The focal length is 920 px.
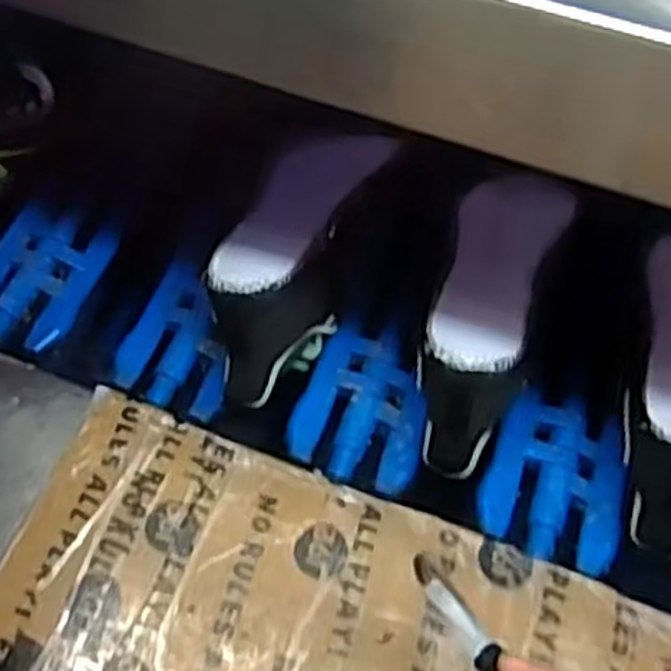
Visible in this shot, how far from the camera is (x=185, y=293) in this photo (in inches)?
28.38

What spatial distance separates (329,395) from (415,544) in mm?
135

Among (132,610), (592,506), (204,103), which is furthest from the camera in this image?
(204,103)

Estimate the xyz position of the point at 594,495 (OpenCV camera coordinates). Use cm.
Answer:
(17.6, 10.7, 67.0)

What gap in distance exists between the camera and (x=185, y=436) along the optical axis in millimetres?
620

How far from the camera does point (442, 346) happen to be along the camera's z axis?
0.588 m

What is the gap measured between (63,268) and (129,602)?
0.924 ft

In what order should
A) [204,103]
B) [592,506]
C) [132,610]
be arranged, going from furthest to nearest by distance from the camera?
[204,103]
[592,506]
[132,610]

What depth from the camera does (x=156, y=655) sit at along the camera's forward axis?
0.555 m

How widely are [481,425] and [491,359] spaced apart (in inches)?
2.74

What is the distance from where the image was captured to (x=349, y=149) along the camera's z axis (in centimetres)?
72.7

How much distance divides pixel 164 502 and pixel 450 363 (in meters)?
0.203

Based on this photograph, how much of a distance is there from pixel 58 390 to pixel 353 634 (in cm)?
24.9

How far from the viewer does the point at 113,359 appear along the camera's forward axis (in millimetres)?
688

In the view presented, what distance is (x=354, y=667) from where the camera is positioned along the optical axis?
1.837 ft

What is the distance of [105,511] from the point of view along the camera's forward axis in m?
0.593

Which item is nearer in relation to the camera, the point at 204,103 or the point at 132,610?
the point at 132,610

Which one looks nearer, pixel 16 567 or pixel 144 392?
pixel 16 567

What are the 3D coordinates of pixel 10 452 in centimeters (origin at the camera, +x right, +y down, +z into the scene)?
(-21.4, 7.5, 59.7)

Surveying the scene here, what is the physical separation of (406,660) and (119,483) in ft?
0.676

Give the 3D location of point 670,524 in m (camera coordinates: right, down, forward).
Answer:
(0.206, 0.114, 0.611)

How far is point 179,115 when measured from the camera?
0.742 meters
